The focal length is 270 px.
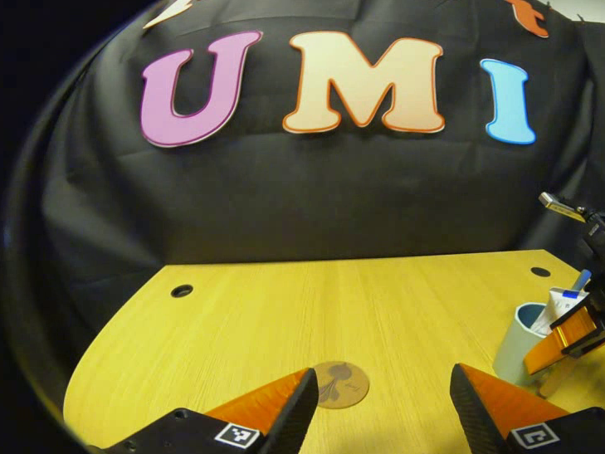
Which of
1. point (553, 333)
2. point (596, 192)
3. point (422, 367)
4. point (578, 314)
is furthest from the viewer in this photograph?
point (596, 192)

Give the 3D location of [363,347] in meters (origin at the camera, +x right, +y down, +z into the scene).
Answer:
(0.073, 0.179, 0.309)

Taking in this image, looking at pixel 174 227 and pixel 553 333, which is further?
pixel 174 227

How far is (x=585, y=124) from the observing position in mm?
409

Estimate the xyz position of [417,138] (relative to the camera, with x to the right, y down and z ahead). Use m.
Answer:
(0.227, -0.223, 0.501)

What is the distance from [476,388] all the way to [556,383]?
193mm

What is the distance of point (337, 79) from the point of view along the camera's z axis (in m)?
0.474

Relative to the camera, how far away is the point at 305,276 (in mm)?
531

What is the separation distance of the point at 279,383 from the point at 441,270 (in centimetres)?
49.8

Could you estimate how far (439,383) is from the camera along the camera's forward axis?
0.714 ft

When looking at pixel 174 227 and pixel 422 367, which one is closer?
pixel 422 367

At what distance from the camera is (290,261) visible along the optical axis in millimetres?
609

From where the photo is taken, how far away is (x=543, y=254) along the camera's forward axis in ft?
1.694

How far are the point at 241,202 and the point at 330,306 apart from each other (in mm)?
310

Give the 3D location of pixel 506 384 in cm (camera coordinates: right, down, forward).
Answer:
(9.1, 8.6, 7.6)

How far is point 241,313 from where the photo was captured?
42.2 cm

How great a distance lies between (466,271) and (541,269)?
8.79 inches

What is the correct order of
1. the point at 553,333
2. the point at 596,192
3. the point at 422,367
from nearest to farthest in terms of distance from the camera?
the point at 553,333 → the point at 422,367 → the point at 596,192

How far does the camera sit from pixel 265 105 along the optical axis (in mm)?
495

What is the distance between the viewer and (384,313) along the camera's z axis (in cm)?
38.1

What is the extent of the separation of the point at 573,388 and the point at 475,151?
0.573 m

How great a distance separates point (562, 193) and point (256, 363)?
0.891 metres

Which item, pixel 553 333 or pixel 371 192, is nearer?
pixel 553 333
